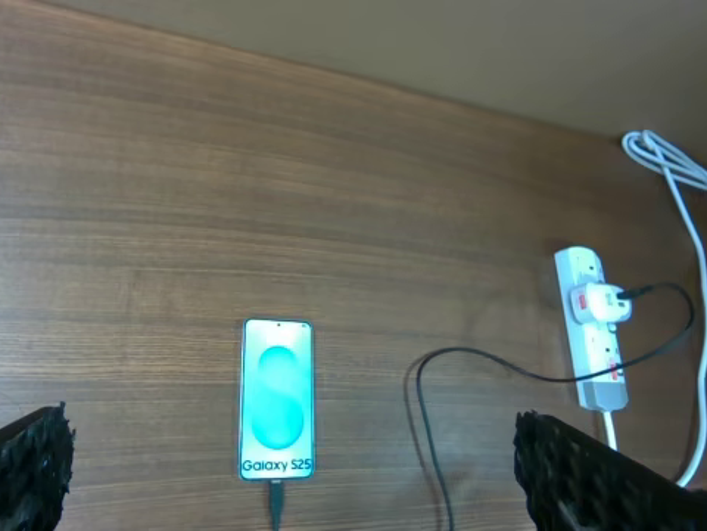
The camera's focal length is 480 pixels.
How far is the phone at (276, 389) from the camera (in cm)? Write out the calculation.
Physical span: about 14.4 cm
Endpoints: (276, 320), (276, 478)
Span in pixels = 478 - 320 = 158 px
Depth = focal length * physical span / span in pixels = 480 * 14.4 / 158 = 43.7 cm
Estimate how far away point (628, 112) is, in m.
0.710
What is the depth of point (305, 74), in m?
0.591
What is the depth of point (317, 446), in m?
0.457
